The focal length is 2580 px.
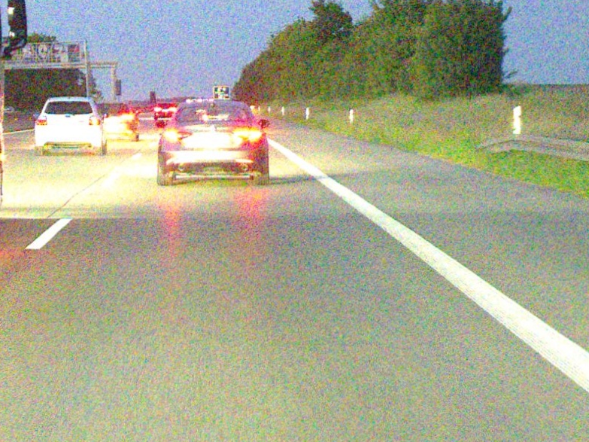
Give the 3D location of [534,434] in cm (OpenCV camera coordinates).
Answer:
(111, 98, 1202)

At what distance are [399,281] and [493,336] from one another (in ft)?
15.7

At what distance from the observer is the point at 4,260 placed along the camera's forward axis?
24251mm

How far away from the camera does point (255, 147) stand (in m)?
41.4

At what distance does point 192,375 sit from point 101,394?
1.01 m

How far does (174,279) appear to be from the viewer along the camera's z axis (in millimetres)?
21805

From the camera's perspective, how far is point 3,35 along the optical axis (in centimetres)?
2762

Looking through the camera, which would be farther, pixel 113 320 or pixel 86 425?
pixel 113 320

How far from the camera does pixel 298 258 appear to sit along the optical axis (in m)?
24.4

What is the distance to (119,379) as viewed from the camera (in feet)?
46.9

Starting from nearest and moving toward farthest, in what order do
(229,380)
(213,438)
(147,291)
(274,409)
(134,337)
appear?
1. (213,438)
2. (274,409)
3. (229,380)
4. (134,337)
5. (147,291)

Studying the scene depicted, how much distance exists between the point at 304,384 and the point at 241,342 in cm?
242

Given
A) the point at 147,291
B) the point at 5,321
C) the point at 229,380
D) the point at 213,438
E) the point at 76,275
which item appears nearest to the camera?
the point at 213,438

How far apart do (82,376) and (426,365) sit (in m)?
2.02

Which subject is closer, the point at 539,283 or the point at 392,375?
the point at 392,375

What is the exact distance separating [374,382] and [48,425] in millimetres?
2440

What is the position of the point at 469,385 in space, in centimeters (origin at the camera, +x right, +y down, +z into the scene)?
(94, 88, 1396)

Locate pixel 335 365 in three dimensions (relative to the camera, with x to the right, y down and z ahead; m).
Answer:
(0.24, 0.83, 14.99)

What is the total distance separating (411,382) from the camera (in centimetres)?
1419

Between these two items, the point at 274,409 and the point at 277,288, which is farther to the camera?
the point at 277,288

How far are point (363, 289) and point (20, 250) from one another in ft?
19.4

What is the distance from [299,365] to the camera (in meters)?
15.0

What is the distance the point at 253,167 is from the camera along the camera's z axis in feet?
136
